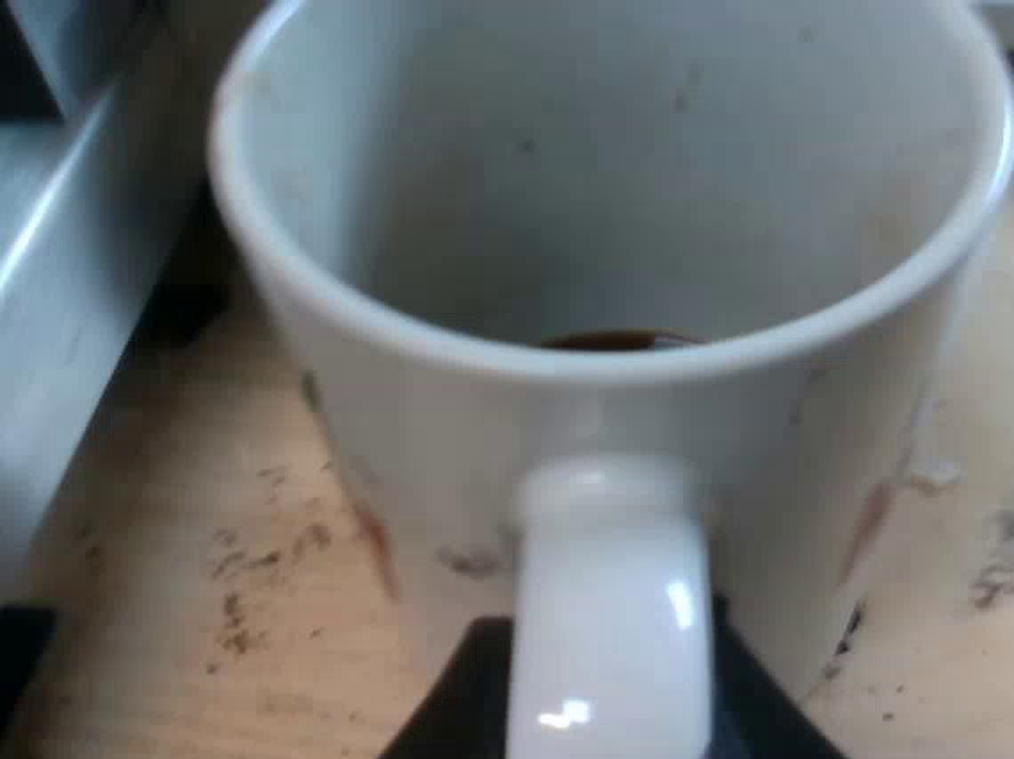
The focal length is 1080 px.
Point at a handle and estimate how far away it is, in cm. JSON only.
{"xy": [611, 671], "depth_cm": 8.6}
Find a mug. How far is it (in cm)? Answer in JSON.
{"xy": [459, 185], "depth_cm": 16.0}
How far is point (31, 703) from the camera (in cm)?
18.4
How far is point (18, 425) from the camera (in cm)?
17.3
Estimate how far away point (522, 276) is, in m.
0.179
